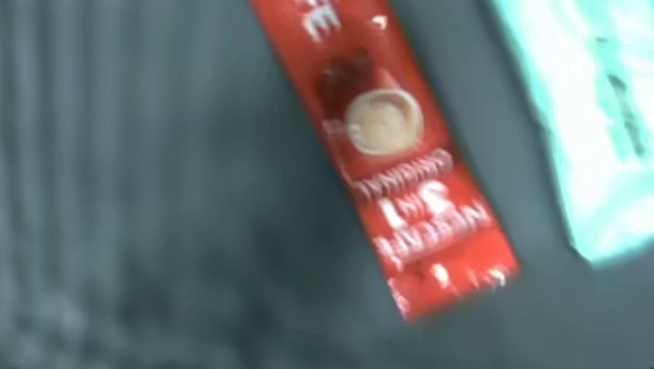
**Please compare the point at (83, 330) and the point at (148, 4) and say which is nearer to the camera.
A: the point at (83, 330)
B: the point at (148, 4)**
B

**Check whether the distance from the camera to the point at (180, 85) is below 9 cm.
A: Yes
B: No**
B

**Estimate how far the point at (83, 330) lies from the point at (148, 4) in the physical scene.
A: 11 cm
B: 16 cm**
A

**The point at (73, 308) — depth?
A: 39 cm
B: 20 cm**
B

**What's the depth of the point at (75, 340) in this frame?
A: 11 cm
B: 40 cm
C: 21 cm
D: 6 cm**
C

**At what distance from the camera does the point at (144, 354) appear?
A: 5 cm
B: 10 cm
C: 21 cm
D: 3 cm**
C

**Tell me the distance from the camera to the point at (503, 176).
A: 36 cm
B: 8 cm
C: 17 cm**
C

